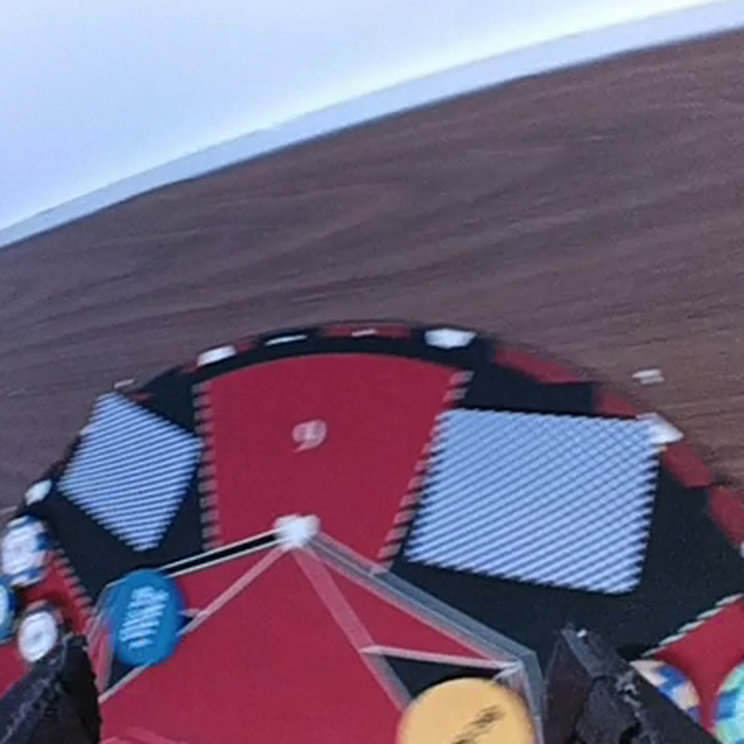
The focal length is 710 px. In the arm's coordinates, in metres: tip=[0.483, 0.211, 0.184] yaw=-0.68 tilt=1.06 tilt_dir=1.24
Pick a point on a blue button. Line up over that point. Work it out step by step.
Blue button: pixel (146, 602)
Spot straight below the gripper: (575, 668)
Error right in the picture ≈ -0.197 m
Error up in the picture ≈ 0.040 m
Picture right, in the arm's axes = (cos(yaw), sin(yaw)) = (cos(-0.68), sin(-0.68)) = (0.778, -0.629)
Picture up, in the arm's axes = (-sin(yaw), cos(yaw)) = (0.629, 0.778)
Move = error right × picture right + error up × picture up = -0.197 × (0.778, -0.629) + 0.040 × (0.629, 0.778) = (-0.128, 0.155) m
Target = tip + move = (0.483, 0.211) + (-0.128, 0.155) = (0.355, 0.366) m
Distance to move = √((-0.128)² + 0.155²) = 0.201 m
Already lined up (within 0.02 m)? 0.201 ≥ 0.02, so no
